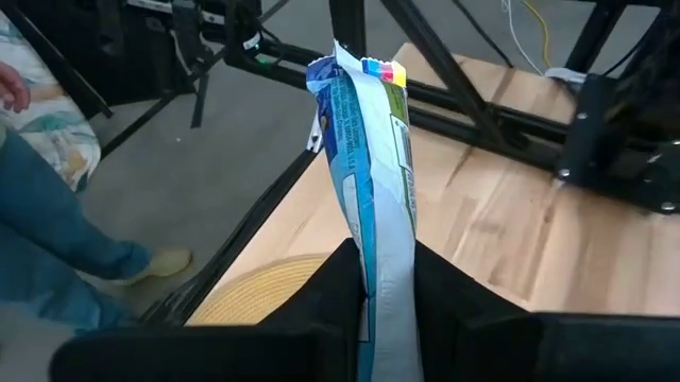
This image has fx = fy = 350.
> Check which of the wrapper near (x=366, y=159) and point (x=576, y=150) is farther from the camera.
Point (x=576, y=150) is the farther one.
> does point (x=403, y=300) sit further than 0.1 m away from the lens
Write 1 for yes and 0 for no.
0
